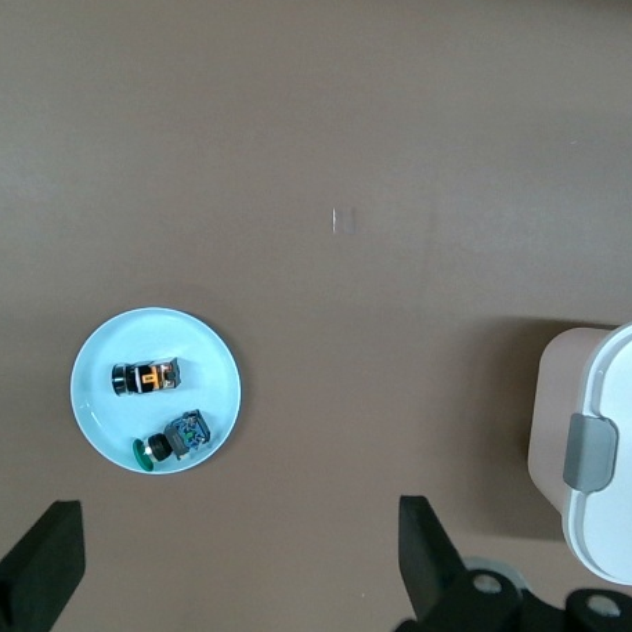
How far should the orange switch at <148, 376> move left/right, up/down and forward/back, in the camera's frame, to reach where the green switch at <173, 439> is? (in cm) Use signs: + is right and up and forward.

(2.2, -7.1, 2.0)

Toward the blue plate at <97, 400>, how far does the orange switch at <148, 376> need to go in each camera direction: left/right, up/down, forward/back? (in cm) Count right and up and forward as positive.

(-6.7, -3.1, 3.5)

Is the blue plate at <97, 400> narrow enough for a 26 cm grip?

yep

